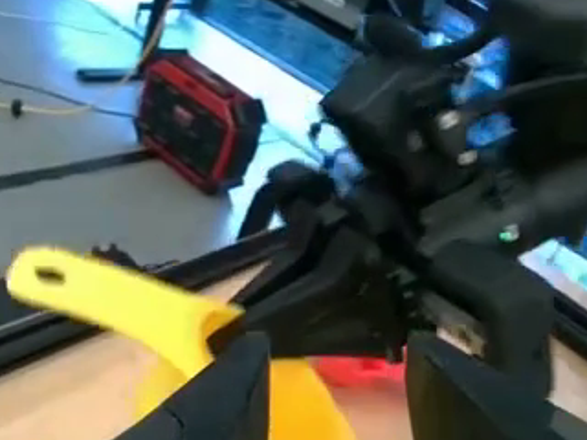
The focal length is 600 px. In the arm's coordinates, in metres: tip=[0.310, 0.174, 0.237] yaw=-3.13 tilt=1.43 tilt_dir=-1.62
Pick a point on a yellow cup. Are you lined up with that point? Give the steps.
Yellow cup: at (61, 281)
Spot straight below the gripper: below the image
Offset right in the image ≈ -0.065 m
Offset up in the image ≈ 0.095 m
Image right, in the arm's axes = (cos(yaw), sin(yaw)) = (cos(-3.13), sin(-3.13)) = (-1.000, -0.012)
Image up, in the arm's axes = (-sin(yaw), cos(yaw)) = (0.012, -1.000)
Move = offset right × image right + offset up × image up = -0.065 × (-1.000, -0.012) + 0.095 × (0.012, -1.000) = (0.066, -0.094) m
Goal = tip + move = (0.310, 0.174) + (0.066, -0.094) = (0.376, 0.080) m
Distance to move = √(0.066² + (-0.094)²) = 0.115 m
Lined up (within 0.02 m)? 0.115 ≥ 0.02, so no
